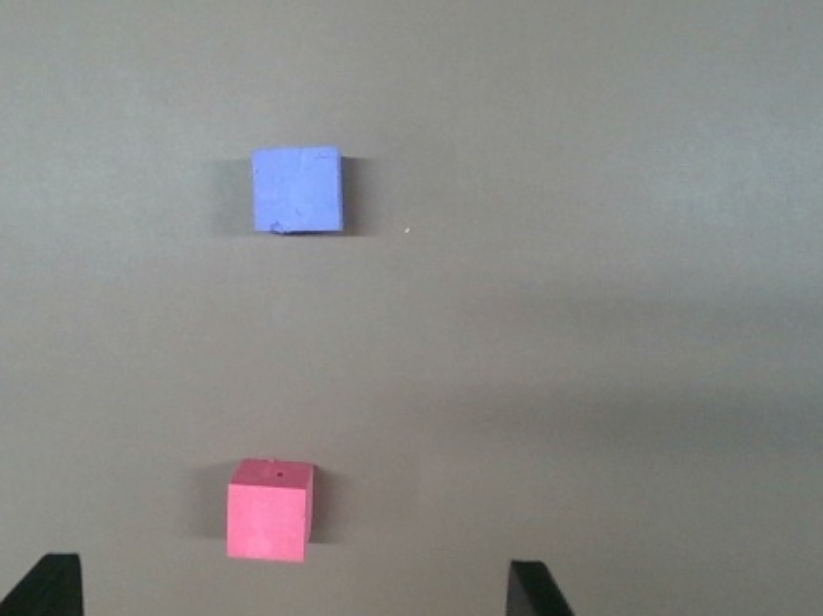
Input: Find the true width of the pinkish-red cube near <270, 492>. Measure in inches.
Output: approx. 2.5 inches
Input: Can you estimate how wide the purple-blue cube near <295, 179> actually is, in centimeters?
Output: approx. 6.2 centimeters
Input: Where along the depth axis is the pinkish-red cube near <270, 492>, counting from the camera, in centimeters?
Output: approx. 54.8 centimeters
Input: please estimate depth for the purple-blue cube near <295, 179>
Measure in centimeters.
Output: approx. 51.4 centimeters
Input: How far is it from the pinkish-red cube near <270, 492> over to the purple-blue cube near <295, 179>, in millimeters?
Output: approx. 234 millimeters
